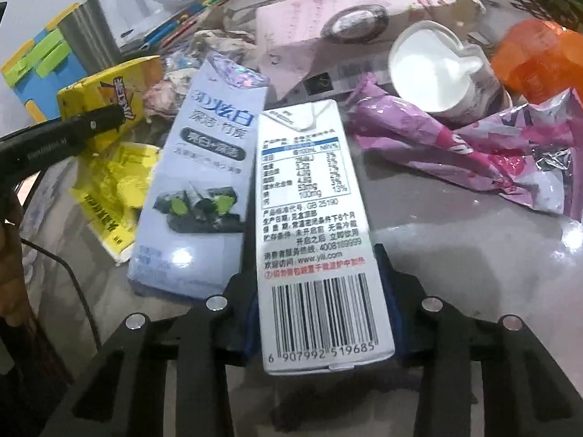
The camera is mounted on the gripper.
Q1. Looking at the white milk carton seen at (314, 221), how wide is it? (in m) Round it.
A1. Around 0.04m.

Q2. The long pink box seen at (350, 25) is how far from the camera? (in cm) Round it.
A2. Around 15cm.

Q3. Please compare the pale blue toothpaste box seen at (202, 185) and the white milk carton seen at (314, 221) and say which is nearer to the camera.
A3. The white milk carton.

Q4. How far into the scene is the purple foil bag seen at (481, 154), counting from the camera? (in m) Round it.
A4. Around 0.13m.

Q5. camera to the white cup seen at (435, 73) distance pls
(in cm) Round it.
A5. Around 12cm.

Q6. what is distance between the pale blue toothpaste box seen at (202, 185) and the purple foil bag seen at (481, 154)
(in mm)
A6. Around 140mm.

